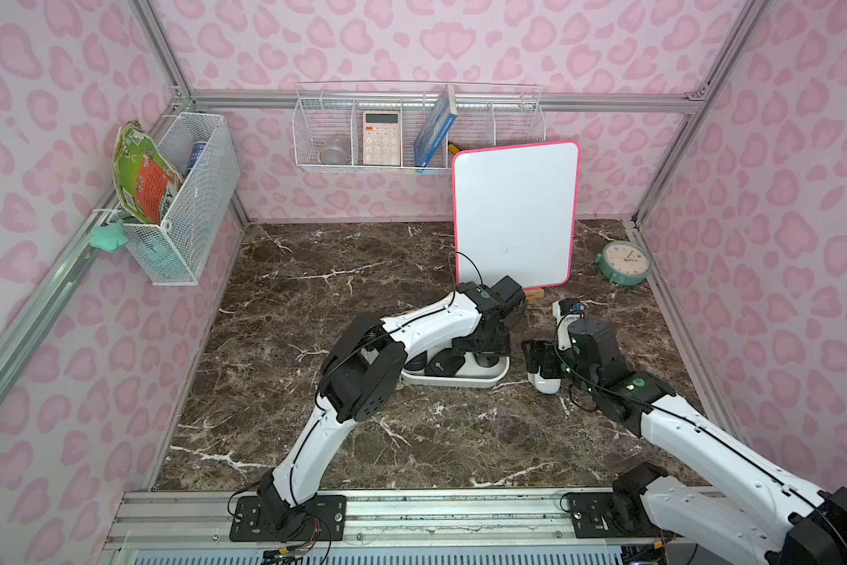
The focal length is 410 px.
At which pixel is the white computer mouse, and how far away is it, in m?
(547, 386), 0.898 m
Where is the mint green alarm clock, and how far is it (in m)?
(622, 263), 1.090 m
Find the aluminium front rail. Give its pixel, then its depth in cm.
(526, 516), 76.3 cm
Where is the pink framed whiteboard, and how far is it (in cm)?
(515, 212), 91.3 cm
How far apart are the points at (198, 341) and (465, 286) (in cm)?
73.0
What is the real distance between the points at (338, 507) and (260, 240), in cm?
73.6
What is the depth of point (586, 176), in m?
1.158
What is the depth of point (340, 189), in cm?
119.4
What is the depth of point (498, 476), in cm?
79.7
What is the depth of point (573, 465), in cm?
80.7
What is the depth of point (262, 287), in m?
1.090
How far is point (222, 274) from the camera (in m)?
1.171
